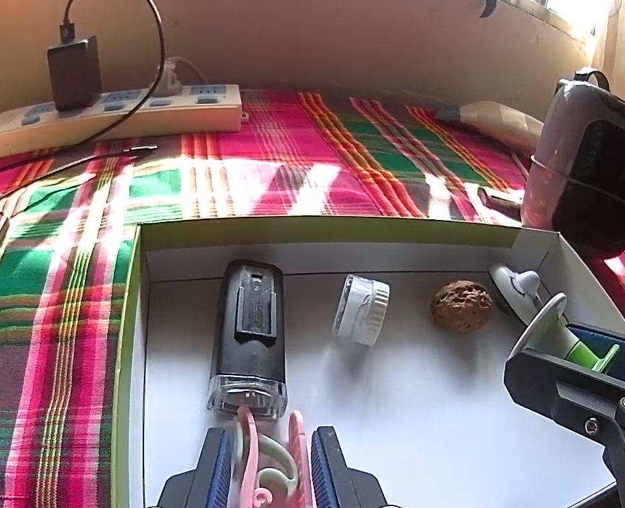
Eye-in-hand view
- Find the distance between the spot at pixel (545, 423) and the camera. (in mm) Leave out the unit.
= 155
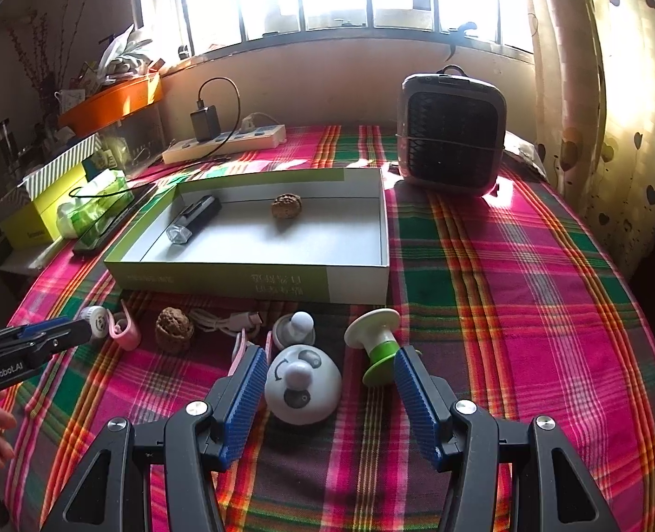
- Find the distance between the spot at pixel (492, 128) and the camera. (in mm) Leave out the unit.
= 226
